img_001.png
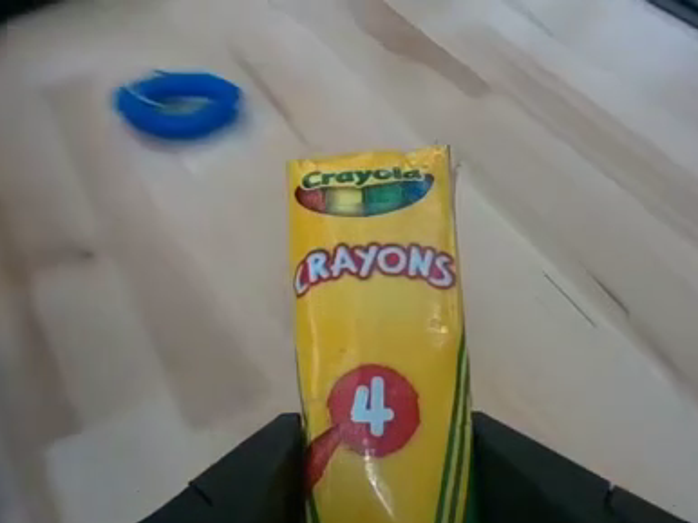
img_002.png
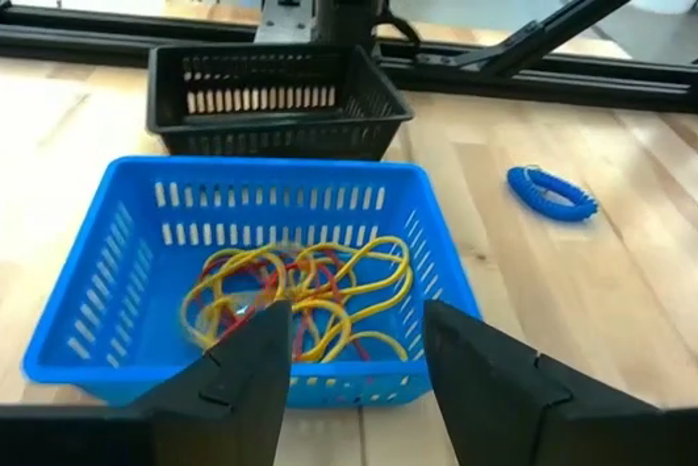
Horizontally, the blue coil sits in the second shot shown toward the right.
